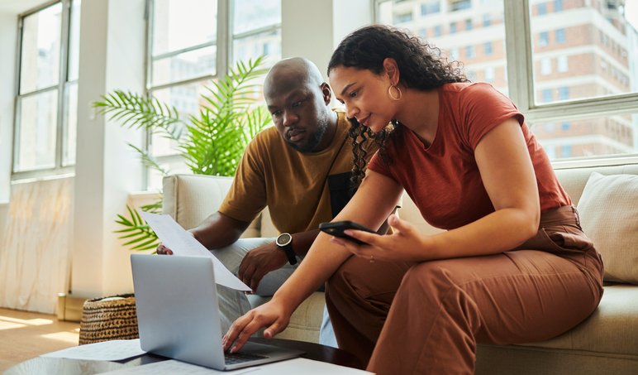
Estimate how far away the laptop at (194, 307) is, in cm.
101.0
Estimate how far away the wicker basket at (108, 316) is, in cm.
254.9
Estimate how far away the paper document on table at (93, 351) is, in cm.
113.3
